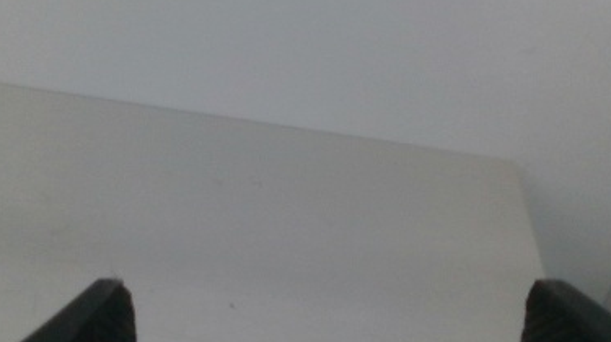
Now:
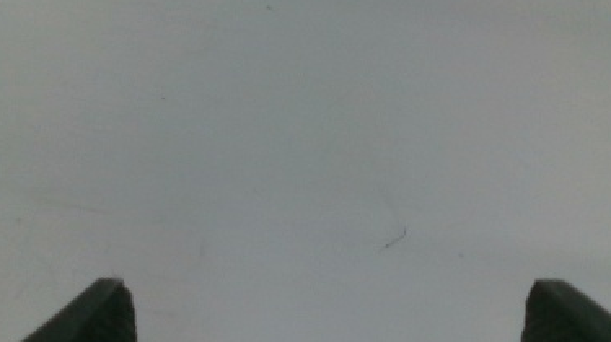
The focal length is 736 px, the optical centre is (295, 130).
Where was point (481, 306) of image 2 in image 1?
out of view
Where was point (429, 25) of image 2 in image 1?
[373, 315]
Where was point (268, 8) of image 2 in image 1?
[233, 307]
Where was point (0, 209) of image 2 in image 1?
out of view
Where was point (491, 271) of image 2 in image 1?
out of view
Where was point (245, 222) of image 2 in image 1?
out of view
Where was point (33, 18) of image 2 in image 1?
hidden
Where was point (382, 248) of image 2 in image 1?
out of view
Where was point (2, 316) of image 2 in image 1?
out of view
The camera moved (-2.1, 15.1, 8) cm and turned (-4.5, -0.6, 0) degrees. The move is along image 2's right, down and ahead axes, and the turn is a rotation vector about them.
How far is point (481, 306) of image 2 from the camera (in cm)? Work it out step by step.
Same point in image 1: out of view, so can't triangulate
Depth by eye ~ 28.6 cm
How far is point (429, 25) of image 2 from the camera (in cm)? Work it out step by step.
Same point in image 1: (373, 315)
Lens distortion: small
With the camera's turn undone = (373, 315) rotated by (4.5, 0.6, 0) degrees = (379, 255)
Disparity in y = 255 - 25 = 230 px
Pixels from centre = 255 - 130 = 125 px
Depth = (focal length * move down - pixels from centre * move ahead) / disparity = (736 * 15.1 - 125 * 8) / 230 = (11113.6 - 1000) / 230 = 10113.6 / 230 = 44.0 cm
